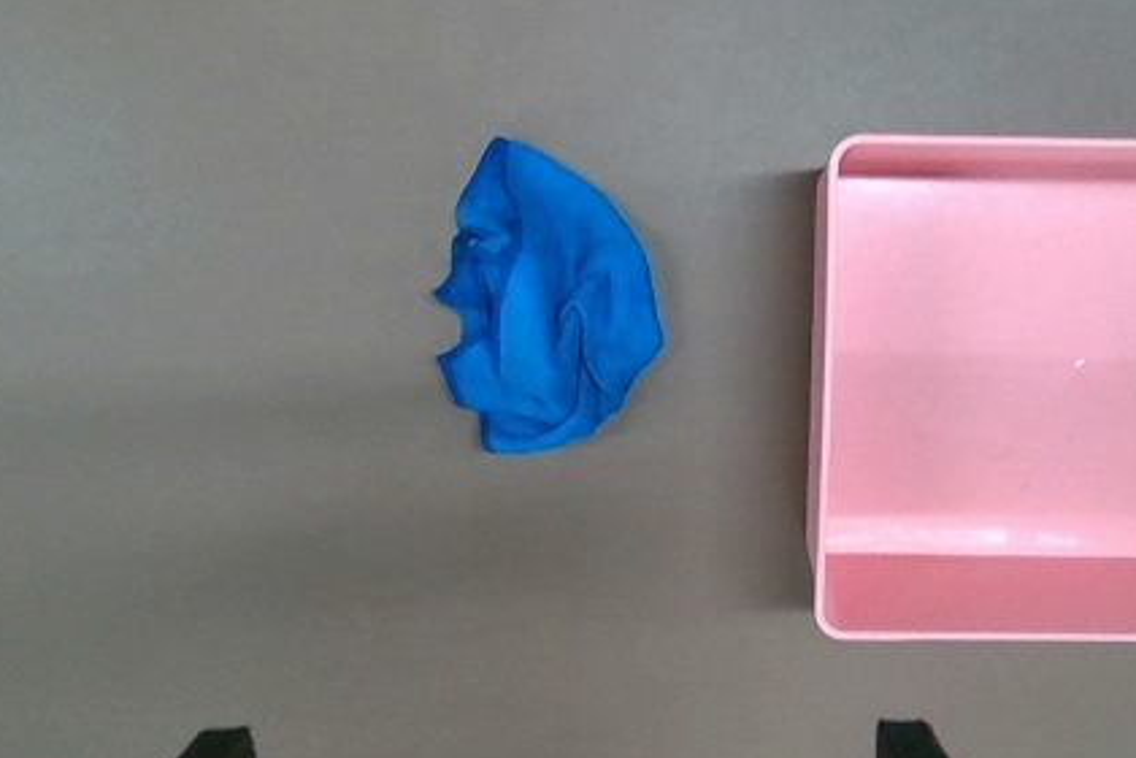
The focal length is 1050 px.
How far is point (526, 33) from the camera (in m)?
0.575
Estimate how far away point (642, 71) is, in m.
0.576
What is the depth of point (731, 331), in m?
0.596
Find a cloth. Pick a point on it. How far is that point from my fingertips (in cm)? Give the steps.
Where the fingertips would meet: at (567, 743), depth ≈ 16.4 cm
Cloth: at (550, 288), depth ≈ 56.9 cm
Ahead = object depth - fingertip depth = 56.9 - 16.4 = 40.5 cm
Right of the fingertips ≈ -3.6 cm
Down from the fingertips ≈ -10.0 cm
Straight-line distance = √(ahead² + right² + down²) = √(40.5² + (-3.6)² + (-10.0)²) = 41.9 cm
